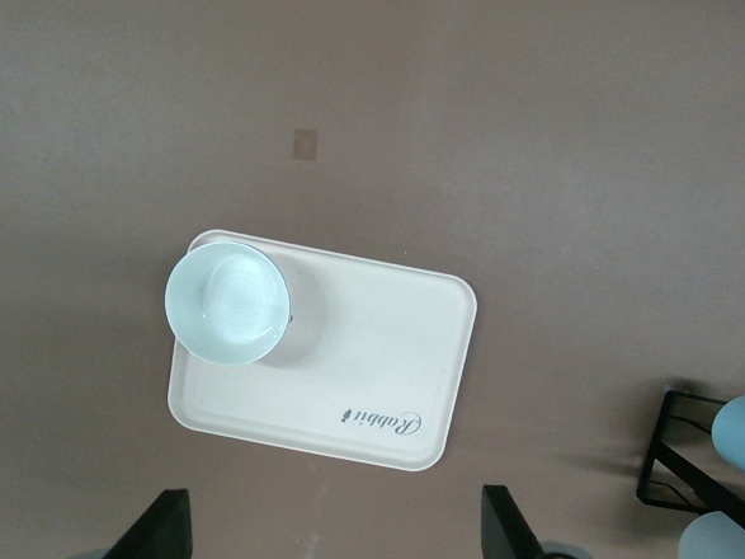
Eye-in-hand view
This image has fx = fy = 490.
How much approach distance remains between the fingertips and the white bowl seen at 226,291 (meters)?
Still 0.349 meters.
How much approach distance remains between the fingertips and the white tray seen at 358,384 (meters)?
Still 0.369 meters.
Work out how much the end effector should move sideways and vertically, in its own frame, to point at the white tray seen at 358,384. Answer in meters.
Move the gripper 0.002 meters left and 0.051 meters down.
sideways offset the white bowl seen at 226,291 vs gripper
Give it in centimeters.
It's 13.8 centimeters left.
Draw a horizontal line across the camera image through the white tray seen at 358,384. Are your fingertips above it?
No.
